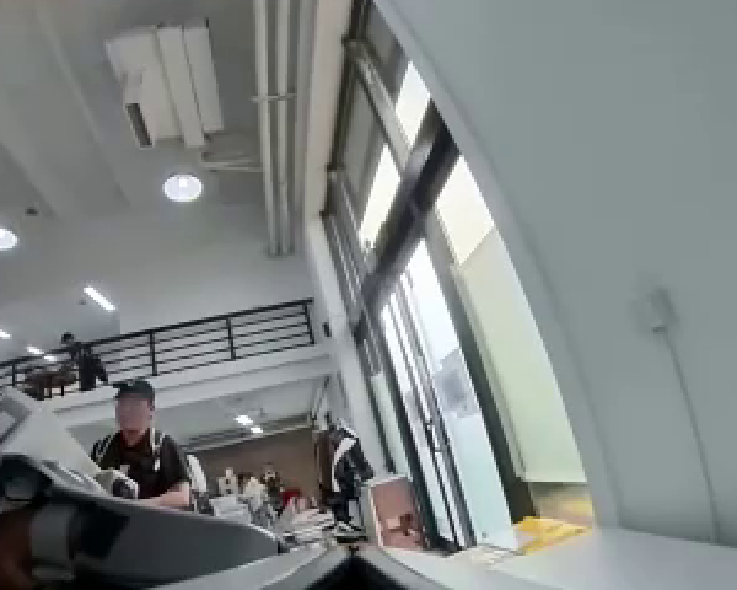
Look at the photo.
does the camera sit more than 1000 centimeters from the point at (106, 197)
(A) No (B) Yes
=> A
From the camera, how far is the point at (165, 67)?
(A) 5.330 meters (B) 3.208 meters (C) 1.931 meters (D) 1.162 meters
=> B
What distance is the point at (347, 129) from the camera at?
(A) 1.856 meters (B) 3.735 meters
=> B
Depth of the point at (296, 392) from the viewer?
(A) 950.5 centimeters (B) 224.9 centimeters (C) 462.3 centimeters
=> C
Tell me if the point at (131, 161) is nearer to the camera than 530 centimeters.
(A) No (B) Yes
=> B
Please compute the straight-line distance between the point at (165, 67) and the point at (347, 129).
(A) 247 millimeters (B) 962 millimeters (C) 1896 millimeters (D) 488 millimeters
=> C
